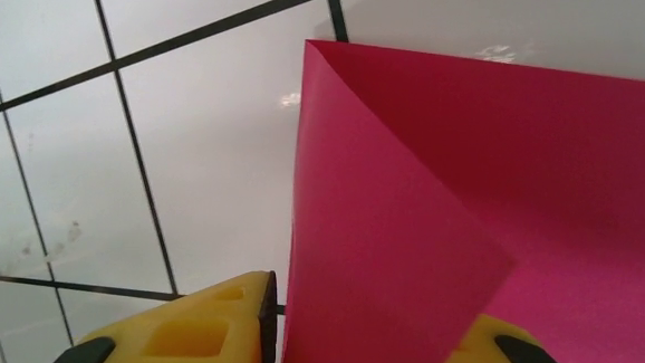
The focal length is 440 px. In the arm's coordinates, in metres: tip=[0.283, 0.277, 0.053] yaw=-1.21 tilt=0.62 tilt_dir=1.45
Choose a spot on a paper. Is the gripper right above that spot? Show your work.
Paper: pixel (442, 163)
Where the gripper would land: (379, 223)
Gap right in the image ≈ 0.019 m
Gap up in the image ≈ 0.023 m
Image right, in the arm's axes = (cos(yaw), sin(yaw)) = (cos(-1.21), sin(-1.21)) = (0.353, -0.936)
Image up, in the arm's axes = (-sin(yaw), cos(yaw)) = (0.936, 0.353)
Move = gap right × image right + gap up × image up = 0.019 × (0.353, -0.936) + 0.023 × (0.936, 0.353) = (0.028, -0.010) m
Goal = tip + move = (0.283, 0.277) + (0.028, -0.010) = (0.311, 0.267) m
Distance to move = √(0.028² + (-0.010)²) = 0.030 m
Lined up (within 0.02 m)? 0.030 ≥ 0.02, so no
